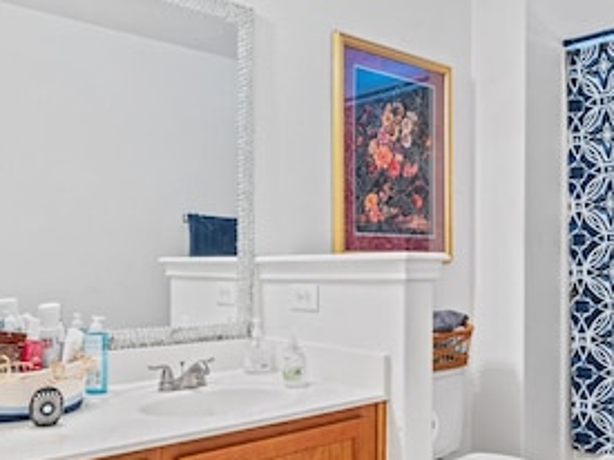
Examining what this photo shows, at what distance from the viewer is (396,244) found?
2.73 meters

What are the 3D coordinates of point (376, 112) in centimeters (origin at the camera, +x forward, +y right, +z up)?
(266, 25, 42)

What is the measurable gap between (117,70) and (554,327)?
208cm

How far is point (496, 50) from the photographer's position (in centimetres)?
303

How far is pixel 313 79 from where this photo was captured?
8.05 ft

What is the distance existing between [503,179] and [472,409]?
972mm

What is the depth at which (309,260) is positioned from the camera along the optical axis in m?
2.05

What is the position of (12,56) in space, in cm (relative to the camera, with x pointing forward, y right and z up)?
(180, -73, 43)

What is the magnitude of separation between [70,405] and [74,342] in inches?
6.2

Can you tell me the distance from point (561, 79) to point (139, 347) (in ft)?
7.14

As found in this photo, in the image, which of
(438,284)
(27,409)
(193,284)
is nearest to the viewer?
(27,409)

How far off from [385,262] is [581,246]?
4.98 feet

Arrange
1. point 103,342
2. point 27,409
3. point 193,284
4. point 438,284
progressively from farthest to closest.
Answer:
point 438,284
point 193,284
point 103,342
point 27,409

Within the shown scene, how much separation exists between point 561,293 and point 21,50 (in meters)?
2.32

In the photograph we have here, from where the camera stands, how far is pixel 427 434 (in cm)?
190

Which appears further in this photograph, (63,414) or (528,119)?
(528,119)

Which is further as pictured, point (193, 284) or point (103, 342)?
point (193, 284)

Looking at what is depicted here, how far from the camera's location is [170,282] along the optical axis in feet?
6.76

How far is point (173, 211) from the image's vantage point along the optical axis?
2074 millimetres

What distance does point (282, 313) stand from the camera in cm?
216

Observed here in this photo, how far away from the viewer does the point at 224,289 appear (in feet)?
7.15

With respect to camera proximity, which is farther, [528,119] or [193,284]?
[528,119]

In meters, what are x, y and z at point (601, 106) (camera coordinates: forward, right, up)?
(2.99, 1.21, 0.51)
